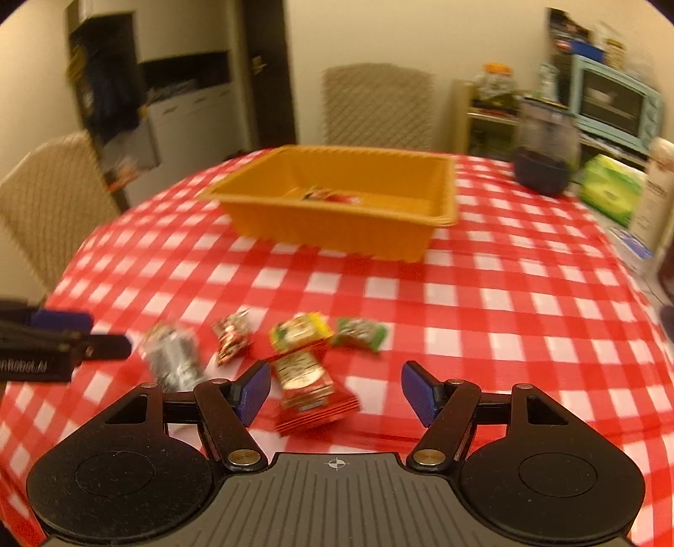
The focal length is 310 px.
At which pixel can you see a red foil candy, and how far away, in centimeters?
[231,335], 23.1 centimeters

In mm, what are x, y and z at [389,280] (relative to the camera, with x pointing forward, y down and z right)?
(297, -10, 50)

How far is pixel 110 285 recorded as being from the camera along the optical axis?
320 mm

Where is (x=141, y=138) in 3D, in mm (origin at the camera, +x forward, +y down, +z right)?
(1806, -1129, -1446)

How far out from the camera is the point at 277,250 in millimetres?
344

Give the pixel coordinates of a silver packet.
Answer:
(172, 358)

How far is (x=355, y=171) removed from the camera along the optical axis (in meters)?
0.439

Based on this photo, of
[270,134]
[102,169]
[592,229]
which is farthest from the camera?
[270,134]

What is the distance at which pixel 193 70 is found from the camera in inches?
83.18

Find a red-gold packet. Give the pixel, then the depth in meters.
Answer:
(302, 378), 0.183 meters

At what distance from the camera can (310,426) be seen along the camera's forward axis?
173 millimetres

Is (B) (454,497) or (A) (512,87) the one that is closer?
(B) (454,497)

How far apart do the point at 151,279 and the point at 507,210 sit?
484 mm

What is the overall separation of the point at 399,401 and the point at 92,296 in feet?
1.218

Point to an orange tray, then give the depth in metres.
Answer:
(337,227), 0.301 metres

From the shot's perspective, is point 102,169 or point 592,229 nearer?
point 592,229

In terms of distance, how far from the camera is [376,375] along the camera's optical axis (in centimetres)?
21.8

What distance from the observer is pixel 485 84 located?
0.911m

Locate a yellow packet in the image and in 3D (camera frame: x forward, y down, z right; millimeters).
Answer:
(298, 330), at (240, 30, -29)

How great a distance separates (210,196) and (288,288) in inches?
5.49

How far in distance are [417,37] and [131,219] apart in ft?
4.257

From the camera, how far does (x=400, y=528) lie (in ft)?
0.127

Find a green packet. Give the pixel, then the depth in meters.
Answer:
(363, 331), 0.232 meters
